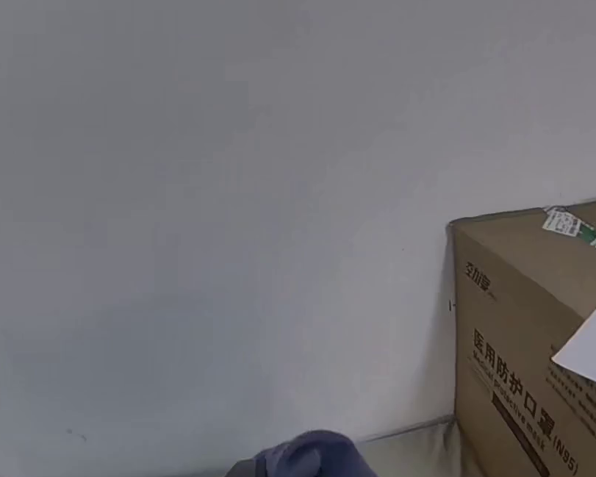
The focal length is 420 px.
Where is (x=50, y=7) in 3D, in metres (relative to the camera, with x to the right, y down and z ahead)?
(-0.428, -0.430, 0.594)

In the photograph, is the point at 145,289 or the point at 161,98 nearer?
the point at 161,98

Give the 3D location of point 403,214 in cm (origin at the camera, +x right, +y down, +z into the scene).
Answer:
(20.1, -4.8, 78.0)

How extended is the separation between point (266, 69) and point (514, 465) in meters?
0.821

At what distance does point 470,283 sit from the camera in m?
0.761

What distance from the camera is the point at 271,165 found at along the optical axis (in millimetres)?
727

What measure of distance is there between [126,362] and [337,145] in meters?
0.608

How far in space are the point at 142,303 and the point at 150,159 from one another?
0.914 feet

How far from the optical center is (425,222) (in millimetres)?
790

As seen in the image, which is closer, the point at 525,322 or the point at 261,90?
the point at 525,322

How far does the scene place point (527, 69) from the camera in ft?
2.357

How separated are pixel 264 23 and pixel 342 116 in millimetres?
210

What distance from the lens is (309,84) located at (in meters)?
0.694

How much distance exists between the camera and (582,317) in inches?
16.62

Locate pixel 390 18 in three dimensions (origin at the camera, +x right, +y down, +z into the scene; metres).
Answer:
(0.166, -0.391, 0.672)

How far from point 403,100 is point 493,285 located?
0.359 m

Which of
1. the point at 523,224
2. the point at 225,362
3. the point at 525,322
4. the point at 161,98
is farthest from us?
the point at 225,362

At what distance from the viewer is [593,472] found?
0.389 meters

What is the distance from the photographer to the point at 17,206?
0.685 meters

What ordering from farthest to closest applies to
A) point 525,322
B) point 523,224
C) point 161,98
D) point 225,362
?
point 225,362 → point 523,224 → point 161,98 → point 525,322

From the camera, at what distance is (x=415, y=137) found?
740 millimetres

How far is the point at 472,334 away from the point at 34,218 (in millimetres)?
892
